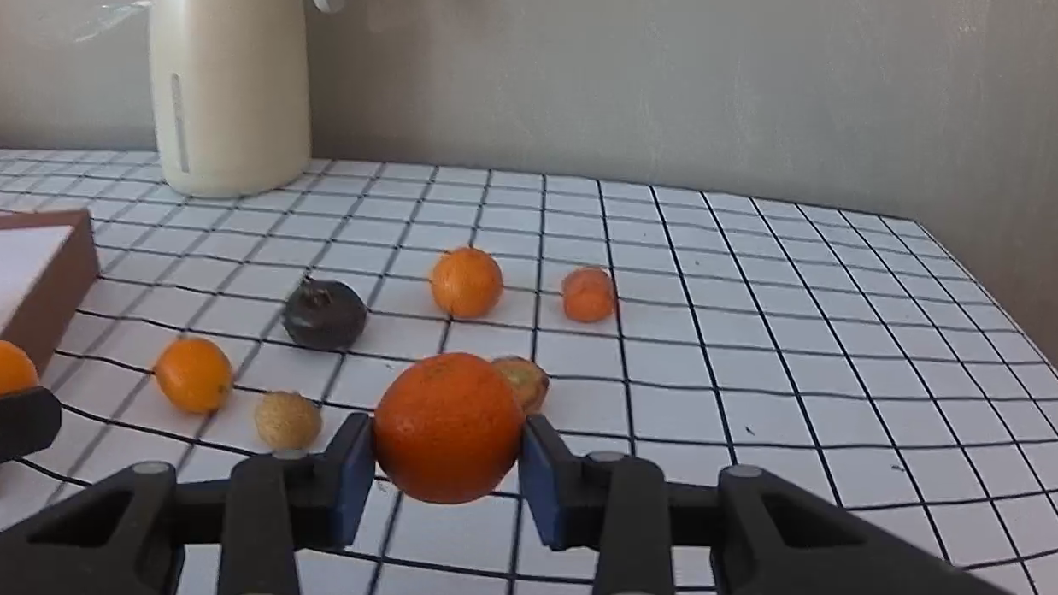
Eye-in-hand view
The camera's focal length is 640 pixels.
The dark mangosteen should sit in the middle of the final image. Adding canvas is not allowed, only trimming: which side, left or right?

right

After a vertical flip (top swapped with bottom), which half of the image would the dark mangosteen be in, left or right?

left

